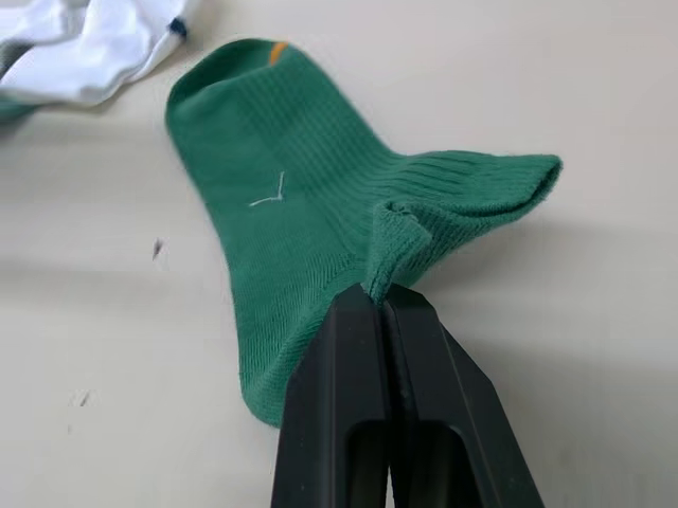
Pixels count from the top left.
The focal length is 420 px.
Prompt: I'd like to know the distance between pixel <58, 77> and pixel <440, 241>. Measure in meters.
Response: In the real scene, pixel <58, 77> and pixel <440, 241> are separated by 0.253m, point to point.

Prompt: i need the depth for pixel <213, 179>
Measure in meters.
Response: Relative to the camera, pixel <213, 179> sits at a depth of 0.180m.

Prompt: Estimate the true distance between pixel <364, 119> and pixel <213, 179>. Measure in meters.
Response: The distance separating pixel <364, 119> and pixel <213, 179> is roughly 0.073m.

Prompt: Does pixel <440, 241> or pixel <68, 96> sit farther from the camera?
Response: Of pixel <440, 241> and pixel <68, 96>, the one sitting further away is pixel <68, 96>.

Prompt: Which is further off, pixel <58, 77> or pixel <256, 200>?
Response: Of pixel <58, 77> and pixel <256, 200>, the one farther from the camera is pixel <58, 77>.

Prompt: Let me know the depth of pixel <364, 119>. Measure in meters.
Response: The z-distance from the camera to pixel <364, 119> is 0.187m.

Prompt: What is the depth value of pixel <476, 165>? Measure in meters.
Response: From the look of it, pixel <476, 165> is 0.131m from the camera.

